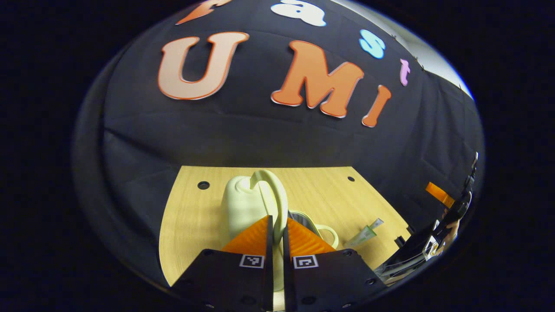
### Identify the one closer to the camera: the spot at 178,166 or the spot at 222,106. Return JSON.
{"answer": "spot at 222,106"}

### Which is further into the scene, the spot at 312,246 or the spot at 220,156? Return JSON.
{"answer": "spot at 220,156"}

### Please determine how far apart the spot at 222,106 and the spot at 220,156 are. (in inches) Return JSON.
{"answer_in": 11.1}

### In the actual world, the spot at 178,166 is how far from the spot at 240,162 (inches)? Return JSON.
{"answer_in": 13.8}

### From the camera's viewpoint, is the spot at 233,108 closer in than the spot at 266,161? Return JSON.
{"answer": true}

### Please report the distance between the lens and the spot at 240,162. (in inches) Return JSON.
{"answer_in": 27.0}

